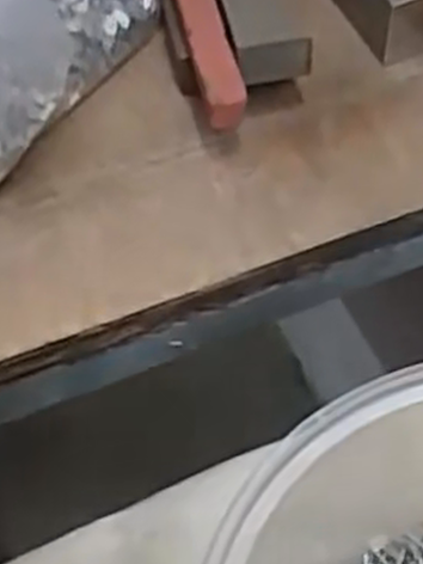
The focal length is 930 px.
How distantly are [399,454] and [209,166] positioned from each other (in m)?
0.12

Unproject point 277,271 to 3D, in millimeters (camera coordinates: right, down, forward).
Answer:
(21, -3, 293)

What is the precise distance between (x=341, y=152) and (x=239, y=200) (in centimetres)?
3.9

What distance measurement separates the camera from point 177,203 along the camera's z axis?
30.3 cm

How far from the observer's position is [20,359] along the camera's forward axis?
274mm

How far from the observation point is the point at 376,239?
29.8cm

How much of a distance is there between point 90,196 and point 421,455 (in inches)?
5.38

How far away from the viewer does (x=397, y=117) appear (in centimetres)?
31.9

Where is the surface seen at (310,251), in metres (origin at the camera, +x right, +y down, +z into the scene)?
(0.031, -0.009, 0.291)

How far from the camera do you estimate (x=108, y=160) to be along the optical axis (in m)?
0.32

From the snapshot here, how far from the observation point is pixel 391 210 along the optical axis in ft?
0.97

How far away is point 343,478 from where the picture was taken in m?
0.24

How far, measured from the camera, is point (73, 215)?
0.30 m

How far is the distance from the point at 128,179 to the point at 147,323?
0.173ft

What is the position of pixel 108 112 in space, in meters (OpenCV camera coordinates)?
(-0.034, -0.055, 0.329)

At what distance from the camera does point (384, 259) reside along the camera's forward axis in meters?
0.35

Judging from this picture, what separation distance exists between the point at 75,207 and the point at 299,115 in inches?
3.19
